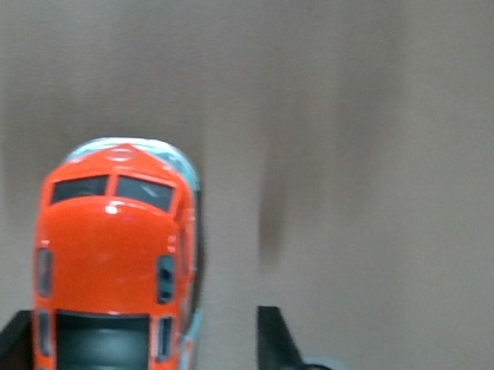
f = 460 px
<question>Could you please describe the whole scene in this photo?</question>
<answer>A shiny orange toy vehicle with dark windows and a pale blue and white edge sits at the left on a plain greyish-brown surface. Dark parts of the gripper show along the bottom edge, and the rest of the surface is empty apart from some soft shadows.</answer>
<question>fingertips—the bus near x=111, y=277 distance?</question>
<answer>1.8 inches.</answer>
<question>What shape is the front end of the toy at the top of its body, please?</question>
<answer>Rounded, like a curved arc</answer>
